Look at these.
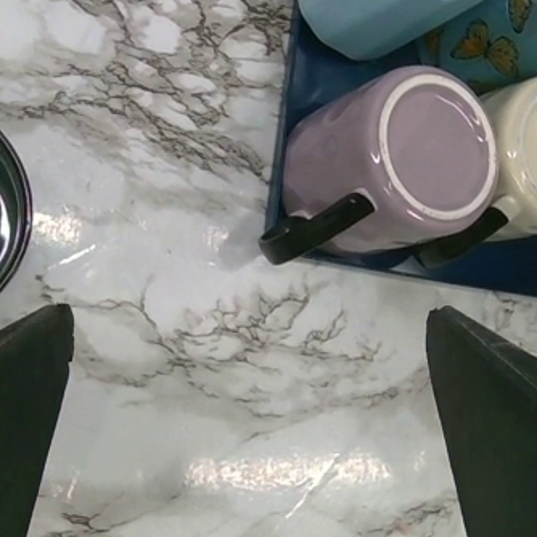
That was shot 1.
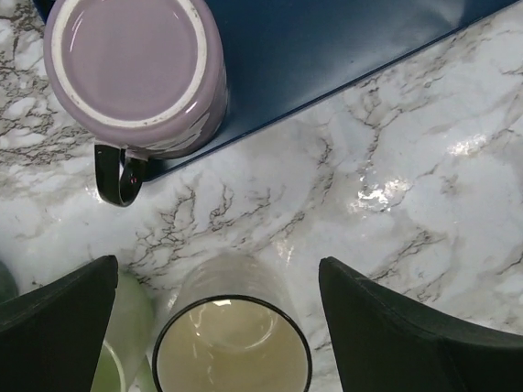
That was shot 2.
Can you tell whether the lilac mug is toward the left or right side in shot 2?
left
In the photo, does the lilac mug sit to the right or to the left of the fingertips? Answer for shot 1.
right
